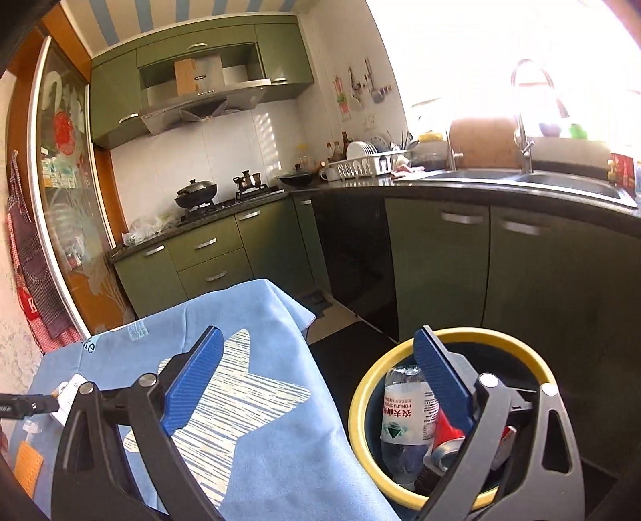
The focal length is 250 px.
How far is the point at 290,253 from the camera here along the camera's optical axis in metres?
1.65

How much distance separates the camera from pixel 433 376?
8.6cm

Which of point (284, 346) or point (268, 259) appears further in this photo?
point (268, 259)

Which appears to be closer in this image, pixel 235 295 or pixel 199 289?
pixel 235 295

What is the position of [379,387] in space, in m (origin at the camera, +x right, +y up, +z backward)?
(0.071, -0.143, -0.249)

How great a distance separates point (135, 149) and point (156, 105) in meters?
0.55

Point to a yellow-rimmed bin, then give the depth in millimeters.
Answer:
[521,349], 203 millimeters

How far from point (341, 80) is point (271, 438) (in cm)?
192.9

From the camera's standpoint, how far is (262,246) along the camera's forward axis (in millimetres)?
1550

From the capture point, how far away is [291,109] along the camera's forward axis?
1.90m

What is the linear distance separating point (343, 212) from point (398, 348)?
2.815 ft

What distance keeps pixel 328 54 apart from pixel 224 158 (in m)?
1.19

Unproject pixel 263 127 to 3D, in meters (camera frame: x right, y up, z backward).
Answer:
(-0.463, 1.150, -1.843)

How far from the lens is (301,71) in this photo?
4.877 feet

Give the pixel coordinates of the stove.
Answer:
[200,212]

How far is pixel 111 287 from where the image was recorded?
3.508ft

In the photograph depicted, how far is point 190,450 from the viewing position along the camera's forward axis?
0.478 ft

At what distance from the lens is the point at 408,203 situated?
27.99 inches

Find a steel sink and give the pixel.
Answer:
(521, 180)

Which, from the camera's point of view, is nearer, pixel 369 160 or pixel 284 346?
pixel 284 346

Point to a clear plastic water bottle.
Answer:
(404, 416)
